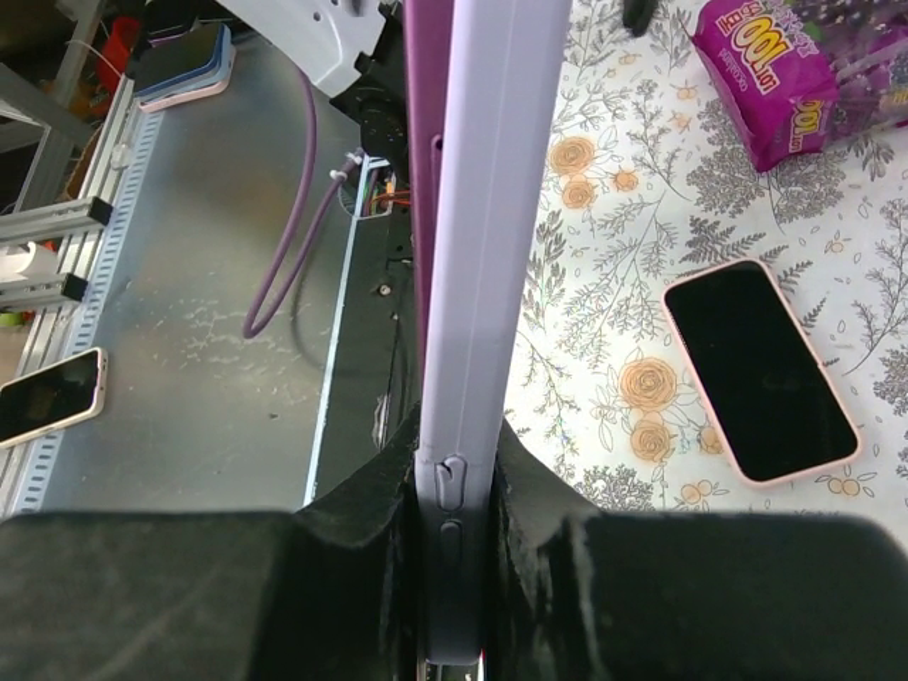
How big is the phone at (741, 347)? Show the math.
True size ~ 14.8 cm
Endpoints: (702, 272), (807, 471)
Size in the image = sqrt((807 - 702)**2 + (471 - 272)**2) = 225 px
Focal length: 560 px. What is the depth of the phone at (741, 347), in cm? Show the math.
Distance = focal length * true size / size in the image = 560 * 14.8 / 225 = 36.8 cm
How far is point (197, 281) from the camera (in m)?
0.606
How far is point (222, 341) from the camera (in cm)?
56.3
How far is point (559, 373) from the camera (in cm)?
42.5
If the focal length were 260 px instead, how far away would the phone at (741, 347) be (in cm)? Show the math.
Distance = focal length * true size / size in the image = 260 * 14.8 / 225 = 17.1 cm
